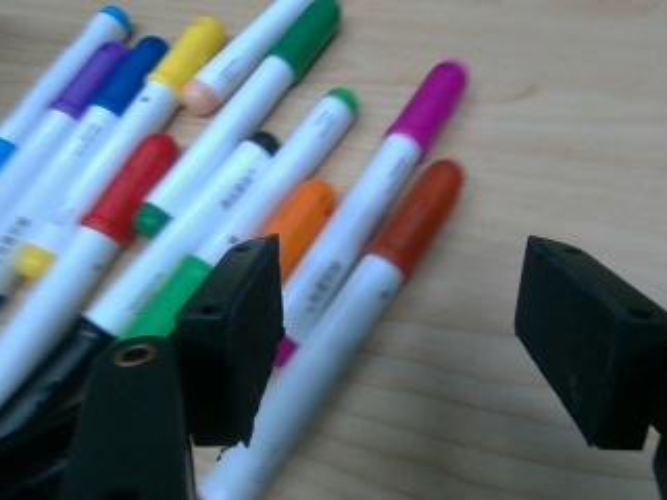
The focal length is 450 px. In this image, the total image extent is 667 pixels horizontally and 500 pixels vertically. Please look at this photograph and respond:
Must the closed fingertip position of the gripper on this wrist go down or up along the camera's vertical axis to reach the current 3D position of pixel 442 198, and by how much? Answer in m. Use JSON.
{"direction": "up", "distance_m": 0.024}

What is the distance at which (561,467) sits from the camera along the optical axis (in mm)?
121

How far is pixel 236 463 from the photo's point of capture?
0.12m

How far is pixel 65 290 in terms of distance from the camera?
0.15m

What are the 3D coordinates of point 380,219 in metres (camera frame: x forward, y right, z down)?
(0.155, 0.016, -0.010)

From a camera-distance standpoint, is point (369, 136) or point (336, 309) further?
point (369, 136)

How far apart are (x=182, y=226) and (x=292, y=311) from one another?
5.1 centimetres

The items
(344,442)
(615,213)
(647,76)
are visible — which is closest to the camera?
(344,442)

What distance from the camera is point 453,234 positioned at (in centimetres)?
15.8

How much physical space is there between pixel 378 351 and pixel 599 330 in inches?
3.16

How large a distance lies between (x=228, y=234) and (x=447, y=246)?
0.07 metres

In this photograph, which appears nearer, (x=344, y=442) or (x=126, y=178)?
(x=344, y=442)

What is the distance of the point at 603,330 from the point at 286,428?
8.6 centimetres

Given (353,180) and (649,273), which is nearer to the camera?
(649,273)

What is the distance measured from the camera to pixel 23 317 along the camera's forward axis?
14.9cm

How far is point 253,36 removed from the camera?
20.1 cm

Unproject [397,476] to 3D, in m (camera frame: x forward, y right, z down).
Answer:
(0.126, 0.018, 0.063)

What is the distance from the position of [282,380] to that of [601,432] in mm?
82

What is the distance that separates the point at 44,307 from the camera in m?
0.15

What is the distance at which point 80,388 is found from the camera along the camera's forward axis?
0.464ft

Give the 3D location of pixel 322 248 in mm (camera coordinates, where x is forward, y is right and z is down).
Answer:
(146, -3, 0)

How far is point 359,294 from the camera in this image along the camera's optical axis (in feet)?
0.45

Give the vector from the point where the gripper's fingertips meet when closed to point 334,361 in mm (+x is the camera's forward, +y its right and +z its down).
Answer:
(20, -14, 26)

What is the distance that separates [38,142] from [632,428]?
0.703ft

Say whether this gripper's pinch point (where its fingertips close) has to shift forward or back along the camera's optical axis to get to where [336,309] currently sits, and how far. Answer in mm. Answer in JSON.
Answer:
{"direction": "forward", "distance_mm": 24}

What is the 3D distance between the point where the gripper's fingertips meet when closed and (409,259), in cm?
3.3

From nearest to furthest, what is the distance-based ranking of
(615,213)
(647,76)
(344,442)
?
(344,442)
(615,213)
(647,76)
